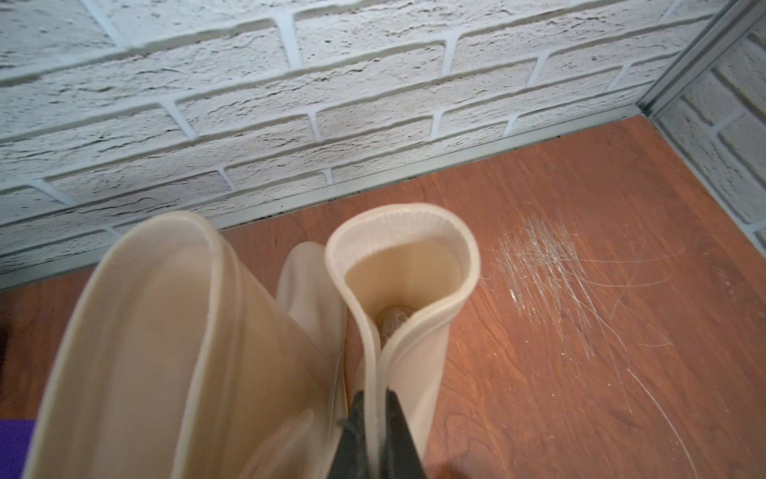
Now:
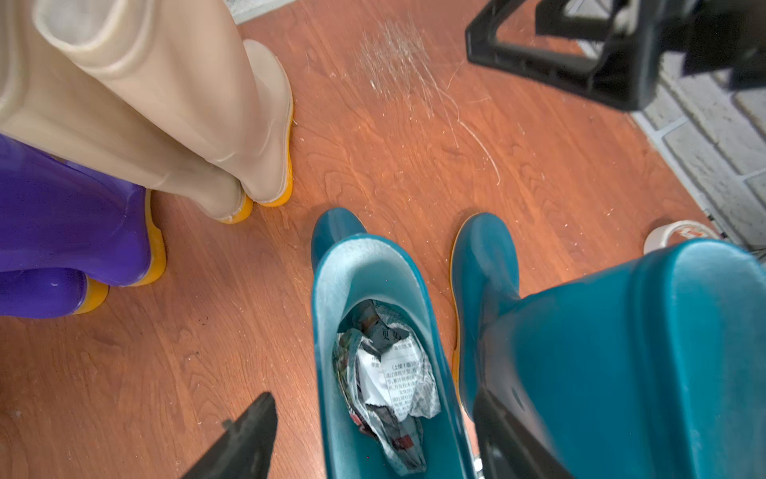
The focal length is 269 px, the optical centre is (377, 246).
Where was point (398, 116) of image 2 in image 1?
[546, 347]
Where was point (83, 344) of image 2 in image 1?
out of view
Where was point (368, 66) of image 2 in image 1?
[507, 268]
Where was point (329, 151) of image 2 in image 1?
[455, 381]
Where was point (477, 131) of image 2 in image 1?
[657, 394]
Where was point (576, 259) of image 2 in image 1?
out of view
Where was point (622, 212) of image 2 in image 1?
out of view
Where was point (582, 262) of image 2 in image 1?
out of view
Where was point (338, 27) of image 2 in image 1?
[473, 213]
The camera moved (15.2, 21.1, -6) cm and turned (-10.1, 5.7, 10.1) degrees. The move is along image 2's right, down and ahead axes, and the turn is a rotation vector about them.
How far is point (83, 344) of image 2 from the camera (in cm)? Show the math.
Match in image 1: out of view, so can't triangulate
Estimated depth ≈ 35.0 cm
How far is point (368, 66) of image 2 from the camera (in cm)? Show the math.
Match in image 1: (507, 268)
Lens distortion: small, but non-square pixels can throw off triangulation
Estimated depth ≈ 44.0 cm
